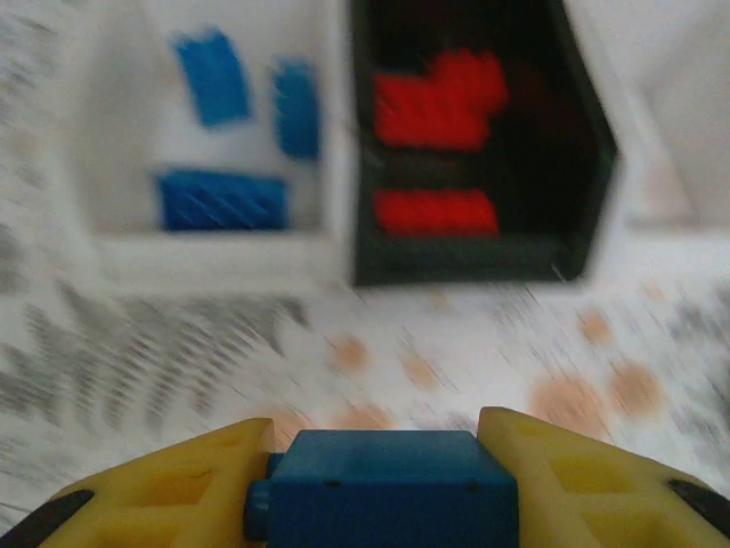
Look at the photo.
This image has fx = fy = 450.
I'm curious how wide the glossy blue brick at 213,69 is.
1.3 in

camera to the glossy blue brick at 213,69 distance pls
9.5 in

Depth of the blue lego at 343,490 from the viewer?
2.6 in

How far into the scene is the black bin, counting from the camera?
9.6 in

